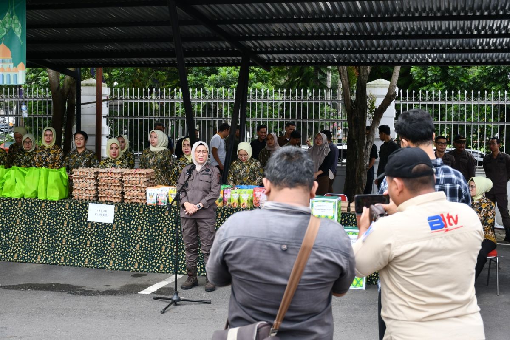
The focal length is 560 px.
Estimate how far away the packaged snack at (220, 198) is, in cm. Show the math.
Edges: (221, 190), (220, 206)
Real span ≈ 22.1 cm
Apparent span = √((221 − 220)² + (206 − 190)²) = 16 px
Distance from the camera = focal length × real span ÷ apparent span = 560 × 22.1 ÷ 16 = 773.5 cm
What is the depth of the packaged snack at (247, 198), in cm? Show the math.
Edges: (246, 188), (246, 208)
Real span ≈ 24.4 cm
Apparent span = 208 − 188 = 20 px
Distance from the camera = focal length × real span ÷ apparent span = 560 × 24.4 ÷ 20 = 683.2 cm
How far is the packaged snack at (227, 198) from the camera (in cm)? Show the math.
Edges: (227, 188), (226, 206)
Real span ≈ 24.3 cm
Apparent span = √((227 − 226)² + (206 − 188)²) = 18 px
Distance from the camera = focal length × real span ÷ apparent span = 560 × 24.3 ÷ 18 = 756.0 cm
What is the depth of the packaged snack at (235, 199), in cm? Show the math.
Edges: (235, 188), (235, 207)
Real span ≈ 24.3 cm
Apparent span = 207 − 188 = 19 px
Distance from the camera = focal length × real span ÷ apparent span = 560 × 24.3 ÷ 19 = 716.2 cm
